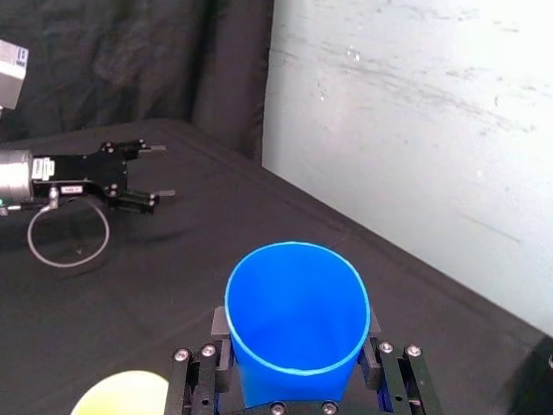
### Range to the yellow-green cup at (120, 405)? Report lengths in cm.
25.8 cm

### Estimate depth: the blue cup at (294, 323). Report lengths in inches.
7.7 in

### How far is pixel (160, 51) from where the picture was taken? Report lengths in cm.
84.4 cm

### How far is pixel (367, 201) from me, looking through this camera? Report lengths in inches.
36.1 in

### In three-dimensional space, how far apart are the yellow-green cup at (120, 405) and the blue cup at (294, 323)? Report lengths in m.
0.149 m

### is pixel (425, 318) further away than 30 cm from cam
yes

